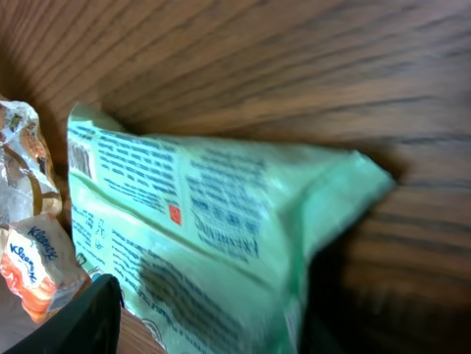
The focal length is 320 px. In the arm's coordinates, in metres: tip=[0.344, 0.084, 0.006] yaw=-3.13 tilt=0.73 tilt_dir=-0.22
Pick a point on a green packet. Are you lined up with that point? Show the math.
Green packet: at (207, 214)
Where the gripper would land if lowered vertically: (209, 292)
Error right in the image: about 0.004 m
Error up in the image: about 0.027 m
Image right, in the arm's axes = (cos(yaw), sin(yaw)) = (cos(-3.13), sin(-3.13)) = (-1.000, -0.012)
Image up, in the arm's axes = (-sin(yaw), cos(yaw)) = (0.012, -1.000)
Move = error right * image right + error up * image up = 0.004 * (-1.000, -0.012) + 0.027 * (0.012, -1.000) = (-0.004, -0.027) m
Target = tip + move = (0.344, 0.084) + (-0.004, -0.027) = (0.340, 0.057) m
Distance to move = sqrt((-0.004)^2 + (-0.027)^2) = 0.027 m
Lined up (within 0.02 m)? 0.027 >= 0.02, so no
